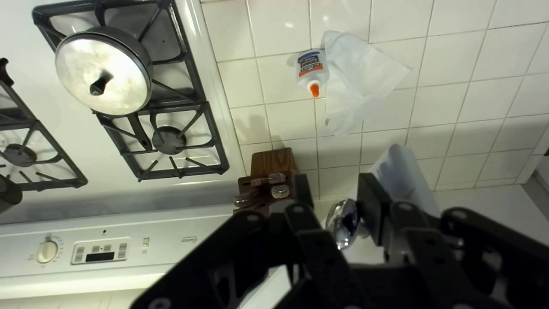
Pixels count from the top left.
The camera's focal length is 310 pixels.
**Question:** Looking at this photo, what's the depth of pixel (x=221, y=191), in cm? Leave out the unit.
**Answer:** 91.7

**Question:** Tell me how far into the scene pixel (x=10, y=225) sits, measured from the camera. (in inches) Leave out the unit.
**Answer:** 32.9

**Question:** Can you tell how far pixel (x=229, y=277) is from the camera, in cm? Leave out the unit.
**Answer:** 10.1

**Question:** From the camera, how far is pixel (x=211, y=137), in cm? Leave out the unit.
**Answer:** 79.0

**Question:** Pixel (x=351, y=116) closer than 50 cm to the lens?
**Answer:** no

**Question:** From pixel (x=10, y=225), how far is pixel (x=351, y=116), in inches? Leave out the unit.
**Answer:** 36.4

